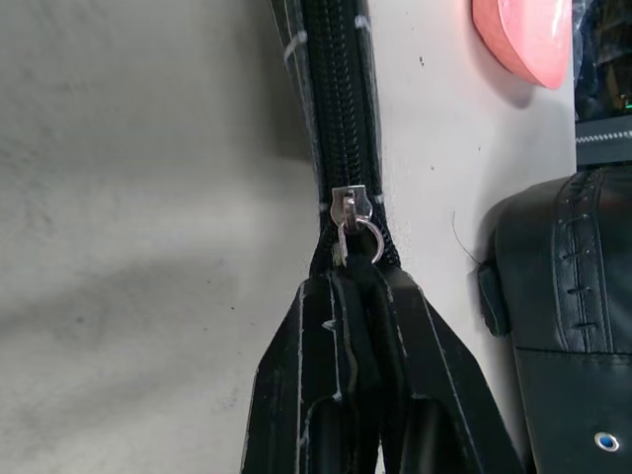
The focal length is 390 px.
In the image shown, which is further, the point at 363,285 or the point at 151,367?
the point at 151,367

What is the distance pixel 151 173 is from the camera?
0.387 feet

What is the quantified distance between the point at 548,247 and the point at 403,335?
23.8cm

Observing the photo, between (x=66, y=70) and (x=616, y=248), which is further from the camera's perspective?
(x=616, y=248)

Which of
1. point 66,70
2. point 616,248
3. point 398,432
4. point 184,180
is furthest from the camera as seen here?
point 616,248

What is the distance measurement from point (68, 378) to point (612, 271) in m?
0.28

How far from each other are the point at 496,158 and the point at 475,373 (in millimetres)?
304

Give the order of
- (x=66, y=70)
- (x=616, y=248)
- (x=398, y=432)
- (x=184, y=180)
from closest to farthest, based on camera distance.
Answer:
(x=398, y=432) → (x=66, y=70) → (x=184, y=180) → (x=616, y=248)

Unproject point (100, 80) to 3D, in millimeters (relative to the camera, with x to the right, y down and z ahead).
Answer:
(-59, -44, 106)

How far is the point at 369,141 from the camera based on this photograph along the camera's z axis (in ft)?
0.31

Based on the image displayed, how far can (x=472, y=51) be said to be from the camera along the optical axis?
28.2cm

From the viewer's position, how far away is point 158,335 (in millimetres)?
120

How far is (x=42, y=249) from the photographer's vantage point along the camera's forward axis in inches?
3.91

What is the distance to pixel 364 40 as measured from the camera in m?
0.09

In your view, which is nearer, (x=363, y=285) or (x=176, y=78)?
(x=363, y=285)

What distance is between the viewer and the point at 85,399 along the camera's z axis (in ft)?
0.35

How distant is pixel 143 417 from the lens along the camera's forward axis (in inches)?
4.62

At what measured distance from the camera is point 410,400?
0.185 feet

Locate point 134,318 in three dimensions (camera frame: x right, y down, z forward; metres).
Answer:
(-0.052, 0.024, 0.115)

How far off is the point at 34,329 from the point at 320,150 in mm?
85

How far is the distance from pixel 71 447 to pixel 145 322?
0.122 feet

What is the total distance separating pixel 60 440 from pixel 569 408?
305mm

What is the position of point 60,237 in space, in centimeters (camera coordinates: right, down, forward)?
(-6.6, 0.0, 10.2)
